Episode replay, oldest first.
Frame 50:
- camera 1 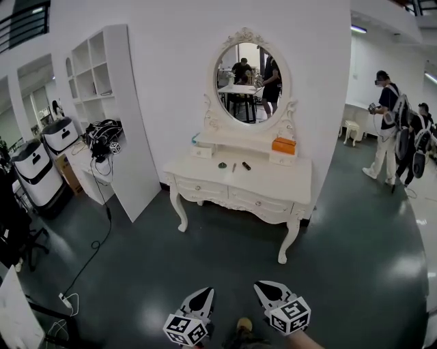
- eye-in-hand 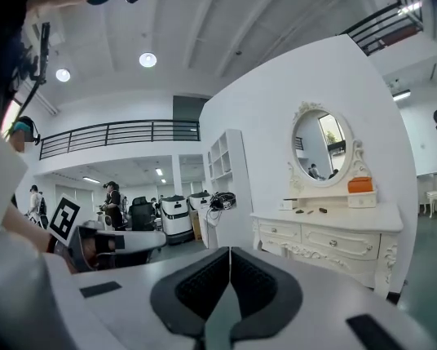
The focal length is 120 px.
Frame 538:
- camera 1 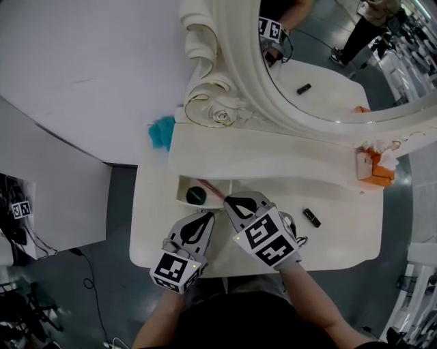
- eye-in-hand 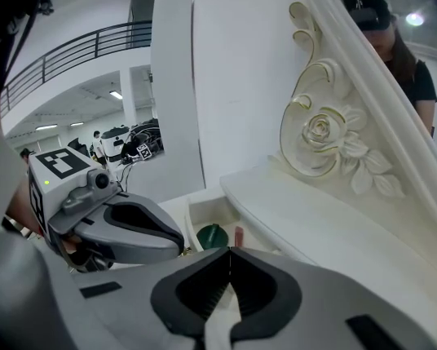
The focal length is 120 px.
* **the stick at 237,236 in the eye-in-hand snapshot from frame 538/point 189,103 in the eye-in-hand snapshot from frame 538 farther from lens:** point 189,103 in the eye-in-hand snapshot from frame 538
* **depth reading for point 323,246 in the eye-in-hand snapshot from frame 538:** 0.09 meters
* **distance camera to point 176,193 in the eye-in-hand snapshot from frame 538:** 0.94 meters
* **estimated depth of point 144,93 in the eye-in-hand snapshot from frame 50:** 3.74 meters
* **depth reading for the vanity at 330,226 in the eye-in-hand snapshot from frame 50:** 0.39 meters
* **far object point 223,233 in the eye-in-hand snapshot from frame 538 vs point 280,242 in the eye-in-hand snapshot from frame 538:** point 223,233 in the eye-in-hand snapshot from frame 538
